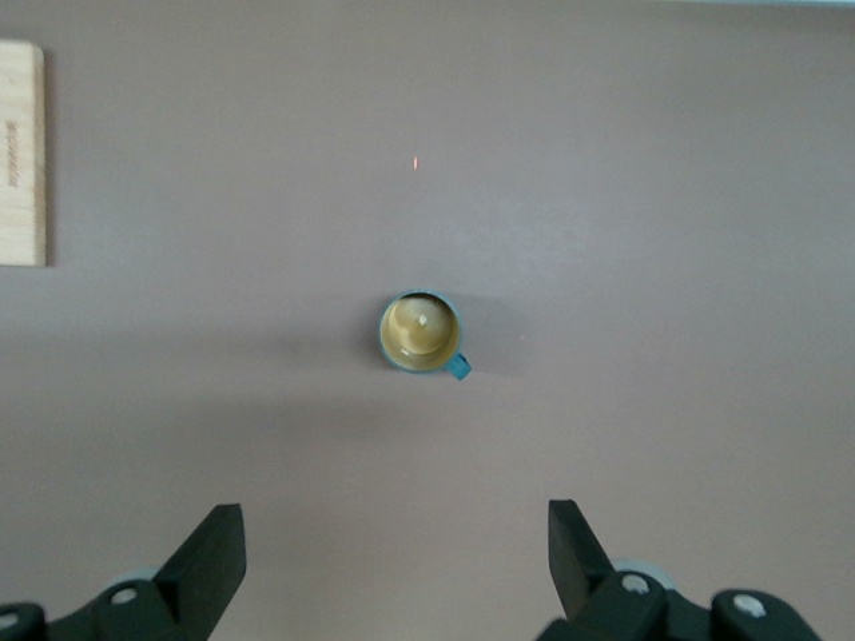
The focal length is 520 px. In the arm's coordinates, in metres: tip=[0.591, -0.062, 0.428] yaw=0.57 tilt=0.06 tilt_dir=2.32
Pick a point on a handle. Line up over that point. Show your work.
Handle: at (458, 366)
Going straight down, the gripper lands at: (421, 352)
Gap right in the picture ≈ 0.041 m
Gap up in the picture ≈ -0.014 m
Picture right, in the arm's axes = (cos(yaw), sin(yaw)) = (cos(0.57), sin(0.57)) = (0.842, 0.540)
Picture up, in the arm's axes = (-sin(yaw), cos(yaw)) = (-0.540, 0.842)
Move = gap right × picture right + gap up × picture up = 0.041 × (0.842, 0.540) + (-0.014) × (-0.540, 0.842) = (0.042, 0.010) m
New position = tip + move = (0.591, -0.062) + (0.042, 0.010) = (0.633, -0.052) m
Distance to move = √(0.042² + 0.010²) = 0.043 m
Lined up before moving (within 0.02 m)? 0.043 ≥ 0.02, so no
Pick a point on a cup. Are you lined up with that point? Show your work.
Cup: at (420, 333)
Going straight down, the gripper lands at: (421, 352)
Gap right in the picture ≈ -0.002 m
Gap up in the picture ≈ 0.021 m
Picture right, in the arm's axes = (cos(yaw), sin(yaw)) = (cos(0.57), sin(0.57)) = (0.842, 0.540)
Picture up, in the arm's axes = (-sin(yaw), cos(yaw)) = (-0.540, 0.842)
Move = gap right × picture right + gap up × picture up = -0.002 × (0.842, 0.540) + 0.021 × (-0.540, 0.842) = (-0.013, 0.017) m
New position = tip + move = (0.591, -0.062) + (-0.013, 0.017) = (0.578, -0.045) m
Distance to move = √((-0.013)² + 0.017²) = 0.021 m
Lined up (within 0.02 m)? 0.021 ≥ 0.02, so no
